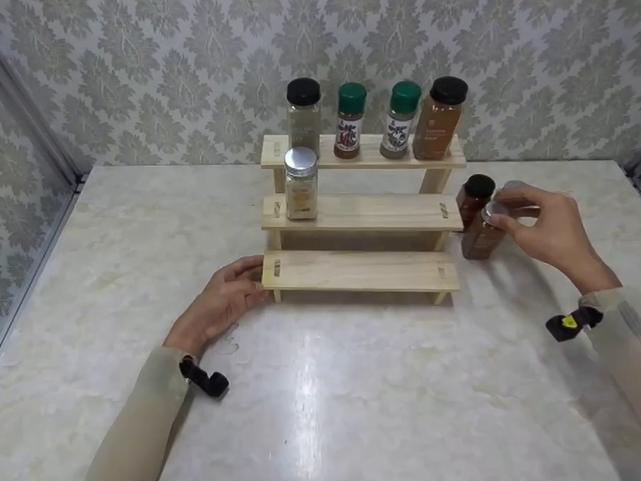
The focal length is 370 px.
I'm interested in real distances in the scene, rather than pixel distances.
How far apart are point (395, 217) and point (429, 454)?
1.028 ft

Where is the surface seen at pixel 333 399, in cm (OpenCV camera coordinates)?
(1.8, 21.7, 51.0)

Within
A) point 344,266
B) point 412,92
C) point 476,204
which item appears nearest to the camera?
point 412,92

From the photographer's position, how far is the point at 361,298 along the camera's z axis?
1.962ft

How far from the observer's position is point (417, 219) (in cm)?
55.9

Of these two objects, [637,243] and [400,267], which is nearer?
[400,267]

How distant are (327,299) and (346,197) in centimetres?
16.2

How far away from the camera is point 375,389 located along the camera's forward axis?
52.1 centimetres

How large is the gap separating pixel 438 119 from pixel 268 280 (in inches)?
12.65

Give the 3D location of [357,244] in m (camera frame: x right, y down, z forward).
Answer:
(0.065, 0.007, 0.670)

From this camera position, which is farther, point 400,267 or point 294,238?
point 294,238

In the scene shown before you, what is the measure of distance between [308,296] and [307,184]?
0.640 feet

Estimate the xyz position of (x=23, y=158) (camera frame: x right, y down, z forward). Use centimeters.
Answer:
(-55.7, -15.5, 65.5)

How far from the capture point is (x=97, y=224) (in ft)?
2.217

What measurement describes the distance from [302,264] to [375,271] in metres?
0.110

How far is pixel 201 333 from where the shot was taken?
517 millimetres

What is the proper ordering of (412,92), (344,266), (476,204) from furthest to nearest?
(476,204), (344,266), (412,92)

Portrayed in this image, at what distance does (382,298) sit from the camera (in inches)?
23.58

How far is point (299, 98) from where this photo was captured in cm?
47.6

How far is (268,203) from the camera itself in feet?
1.862

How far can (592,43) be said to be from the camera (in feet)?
2.028

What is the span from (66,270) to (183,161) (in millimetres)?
310
